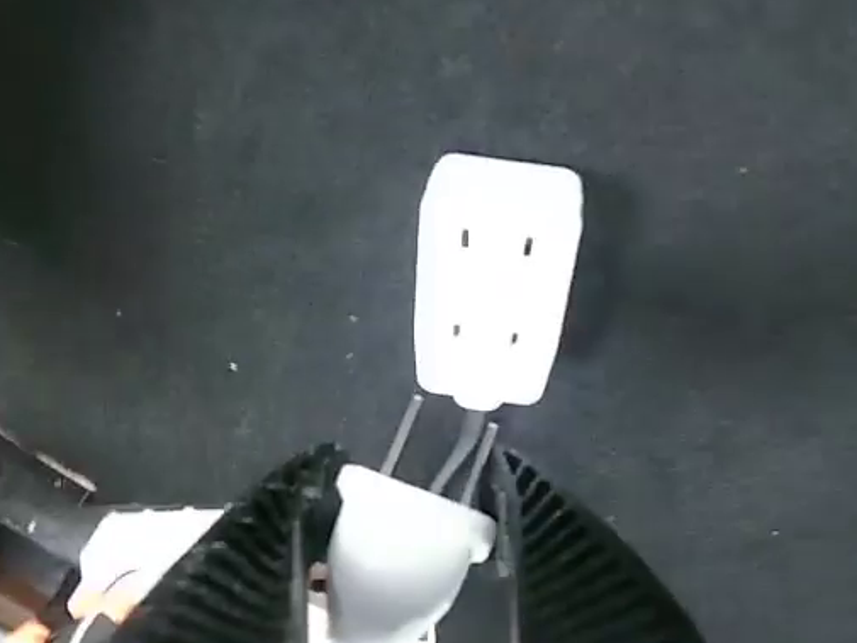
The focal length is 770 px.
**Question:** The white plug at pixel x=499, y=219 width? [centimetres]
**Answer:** around 3.0 cm

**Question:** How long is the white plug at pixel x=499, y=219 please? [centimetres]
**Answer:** around 5.5 cm

